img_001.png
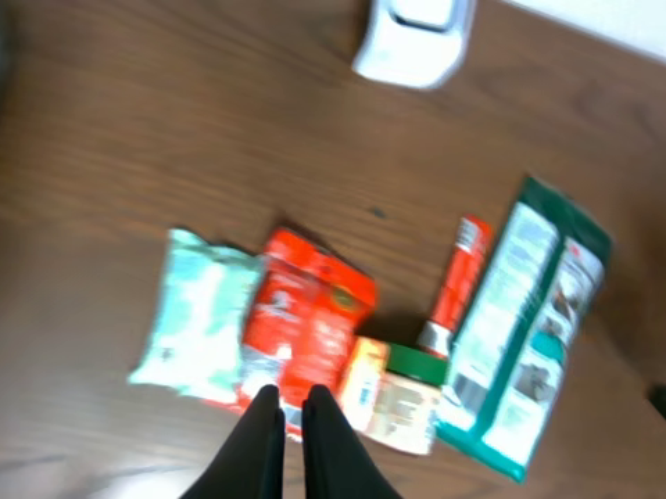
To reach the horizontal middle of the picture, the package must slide left.
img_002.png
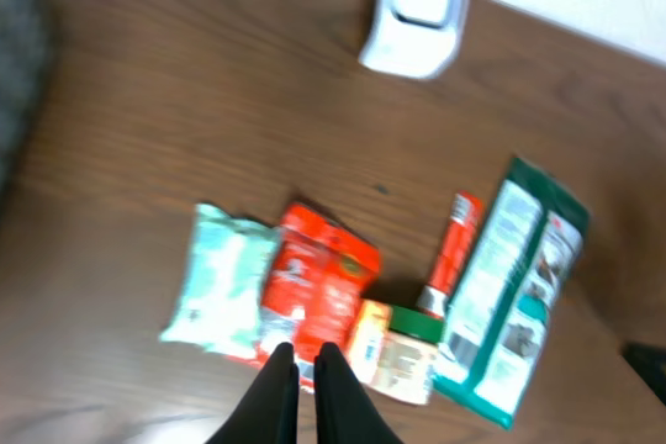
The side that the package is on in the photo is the right.
